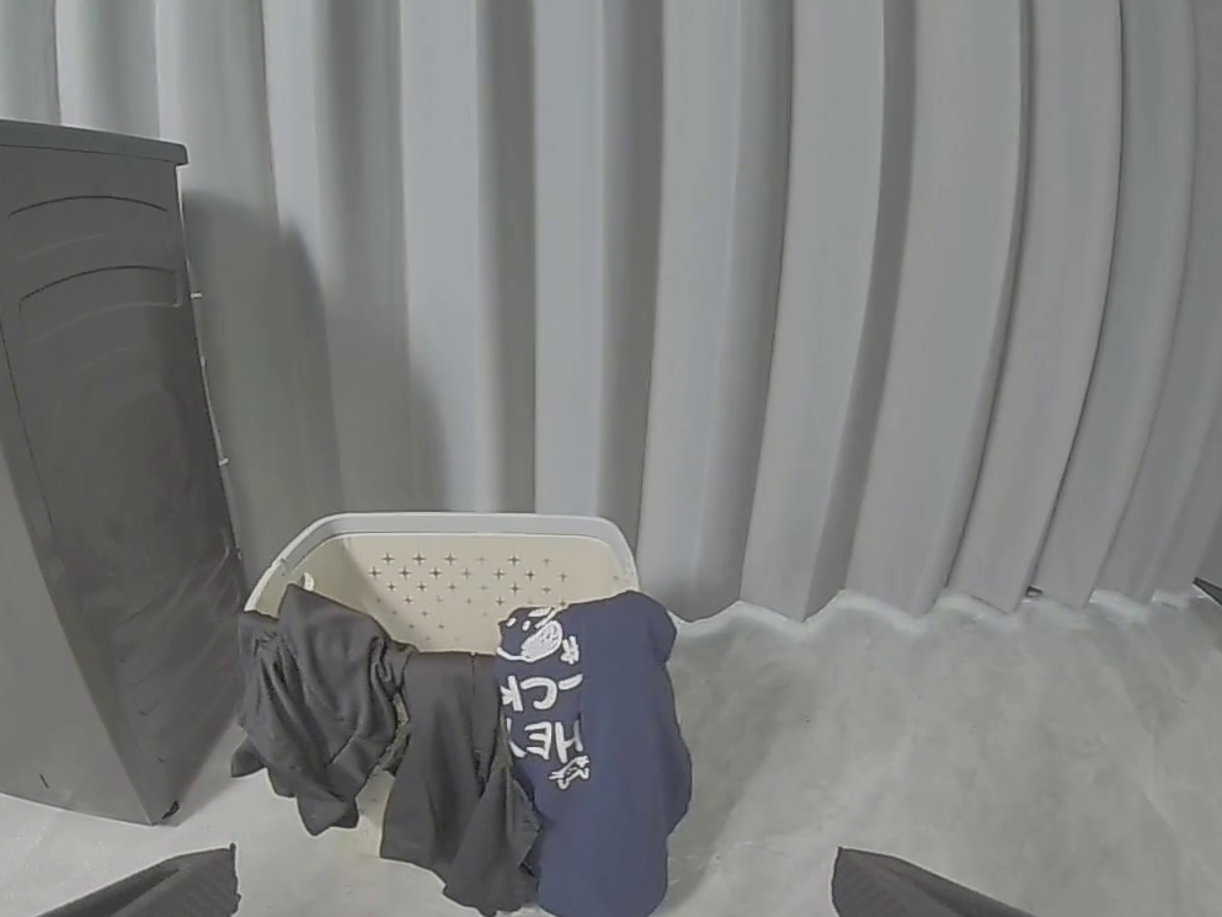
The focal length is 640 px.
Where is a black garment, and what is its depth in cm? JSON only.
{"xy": [463, 815], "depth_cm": 57.6}
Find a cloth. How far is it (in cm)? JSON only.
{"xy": [586, 691], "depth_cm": 52.8}
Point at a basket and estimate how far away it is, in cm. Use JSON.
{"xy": [438, 579], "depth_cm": 80.9}
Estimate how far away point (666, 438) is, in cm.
105.4
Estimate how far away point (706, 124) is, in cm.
81.5
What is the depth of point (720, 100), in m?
0.79
